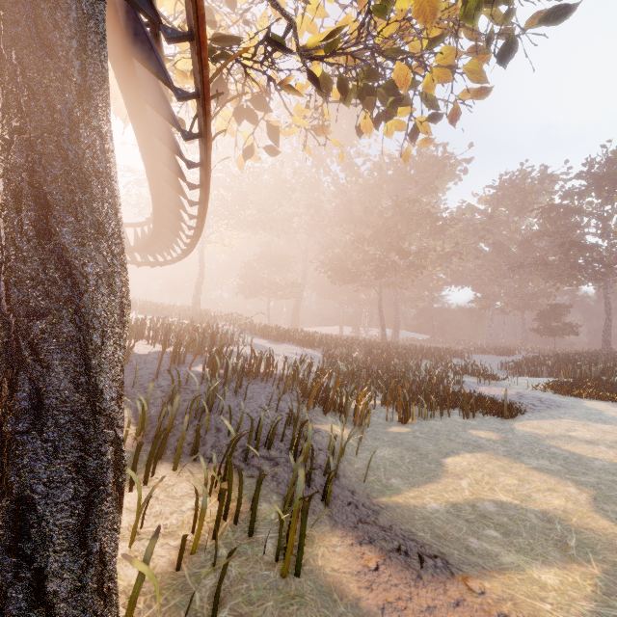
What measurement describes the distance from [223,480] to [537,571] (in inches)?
168

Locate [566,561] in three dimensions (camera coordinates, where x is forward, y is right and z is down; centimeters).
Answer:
(399, 333, 327)

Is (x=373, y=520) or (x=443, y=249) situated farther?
(x=443, y=249)

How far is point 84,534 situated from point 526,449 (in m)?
9.54

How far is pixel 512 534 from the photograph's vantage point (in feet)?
14.8

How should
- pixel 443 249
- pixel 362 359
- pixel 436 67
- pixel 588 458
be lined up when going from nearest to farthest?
pixel 588 458 < pixel 436 67 < pixel 362 359 < pixel 443 249

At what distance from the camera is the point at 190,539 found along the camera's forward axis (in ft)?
11.6

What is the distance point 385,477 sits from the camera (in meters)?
5.97

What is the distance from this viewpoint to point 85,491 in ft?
4.95

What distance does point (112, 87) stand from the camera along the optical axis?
7.81 m

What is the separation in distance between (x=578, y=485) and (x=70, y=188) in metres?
8.87

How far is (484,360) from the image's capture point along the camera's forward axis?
3791 cm

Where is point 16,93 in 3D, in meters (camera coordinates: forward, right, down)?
(1.75, -1.66, -1.22)

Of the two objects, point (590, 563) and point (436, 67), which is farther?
point (436, 67)

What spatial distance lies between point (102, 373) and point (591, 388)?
19.9m

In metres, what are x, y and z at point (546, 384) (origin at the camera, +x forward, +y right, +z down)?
(17.00, 13.10, 4.17)

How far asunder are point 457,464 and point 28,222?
819 centimetres

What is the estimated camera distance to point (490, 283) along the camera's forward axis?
62406 mm

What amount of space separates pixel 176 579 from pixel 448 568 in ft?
10.2

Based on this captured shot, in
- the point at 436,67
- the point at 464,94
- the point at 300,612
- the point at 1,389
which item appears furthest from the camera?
the point at 464,94

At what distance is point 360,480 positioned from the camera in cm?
568

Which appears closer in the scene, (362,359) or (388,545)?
(388,545)

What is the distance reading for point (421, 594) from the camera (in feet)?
10.9
